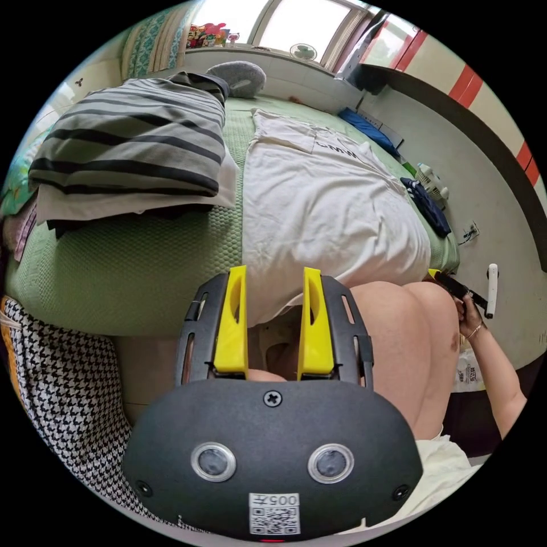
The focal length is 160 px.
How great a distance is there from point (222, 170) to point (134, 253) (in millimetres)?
160

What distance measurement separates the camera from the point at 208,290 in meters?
0.094

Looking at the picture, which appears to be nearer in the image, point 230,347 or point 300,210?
point 230,347

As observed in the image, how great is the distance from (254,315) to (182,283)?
11.8cm

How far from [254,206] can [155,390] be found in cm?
71.9

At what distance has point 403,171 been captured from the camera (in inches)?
27.02

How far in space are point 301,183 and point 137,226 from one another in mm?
293

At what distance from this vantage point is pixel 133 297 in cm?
16.3

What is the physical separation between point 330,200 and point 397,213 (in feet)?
0.789

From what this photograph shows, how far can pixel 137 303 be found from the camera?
16.7 centimetres

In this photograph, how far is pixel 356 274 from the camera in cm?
26.2

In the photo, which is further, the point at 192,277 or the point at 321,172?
the point at 321,172

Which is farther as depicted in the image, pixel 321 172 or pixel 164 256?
pixel 321 172

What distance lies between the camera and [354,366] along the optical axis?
6.1 cm

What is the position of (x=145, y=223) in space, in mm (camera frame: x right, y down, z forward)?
(-190, -75, 178)

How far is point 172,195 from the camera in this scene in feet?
0.442

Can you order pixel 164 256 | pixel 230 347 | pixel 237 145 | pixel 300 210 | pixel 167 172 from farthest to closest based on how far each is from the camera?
1. pixel 237 145
2. pixel 300 210
3. pixel 164 256
4. pixel 167 172
5. pixel 230 347

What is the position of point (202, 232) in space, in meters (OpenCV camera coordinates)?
(-0.103, -0.060, 0.203)

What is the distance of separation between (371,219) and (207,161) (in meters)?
0.313

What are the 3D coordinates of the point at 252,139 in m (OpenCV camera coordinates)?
(-0.058, -0.322, 0.295)

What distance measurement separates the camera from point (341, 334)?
7.5cm

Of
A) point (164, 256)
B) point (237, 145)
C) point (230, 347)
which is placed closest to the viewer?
point (230, 347)

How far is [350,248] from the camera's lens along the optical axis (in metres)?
0.254
